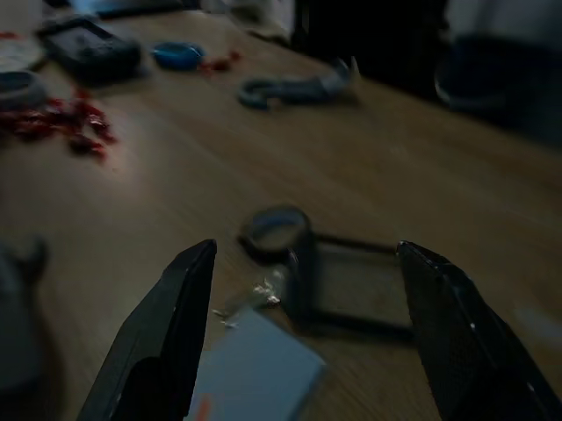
Operator: So how far is the pale card seen at (255,374) from the keys seen at (249,292)?
Robot: 5.5 cm
Operator: is the dark-framed tag seen at (356,285) behind the pale card seen at (255,374) depth-wise
Robot: yes
Operator: Could you check which is nearer to the camera, the keys seen at (249,292) or pixel (403,268)?
Robot: pixel (403,268)
Operator: i need the depth for pixel (57,99)
Robot: 43.7 cm
Operator: Tell me the distance from the viewpoint to pixel (440,337).
Robot: 8.2 cm
Operator: How far is pixel (346,396) from where the picture was taken?
Robot: 18.7 cm
Operator: Which one is closer up, pixel (363,368) or pixel (253,256)?
Robot: pixel (363,368)
